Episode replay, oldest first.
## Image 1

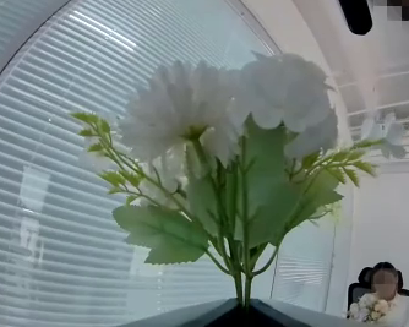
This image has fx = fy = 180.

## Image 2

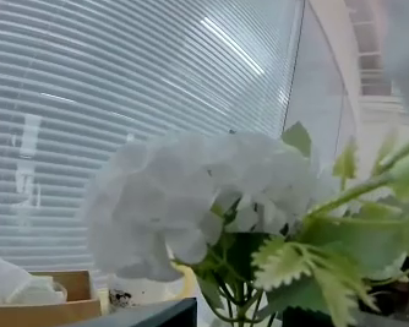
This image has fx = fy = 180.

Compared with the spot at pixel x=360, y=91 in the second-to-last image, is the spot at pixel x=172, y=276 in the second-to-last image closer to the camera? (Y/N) Y
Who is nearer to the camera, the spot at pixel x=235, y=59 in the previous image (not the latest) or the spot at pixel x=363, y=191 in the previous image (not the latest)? the spot at pixel x=235, y=59 in the previous image (not the latest)
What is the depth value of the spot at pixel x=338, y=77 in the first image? about 213.7 cm
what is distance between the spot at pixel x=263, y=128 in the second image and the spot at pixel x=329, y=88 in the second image about 69.3 cm
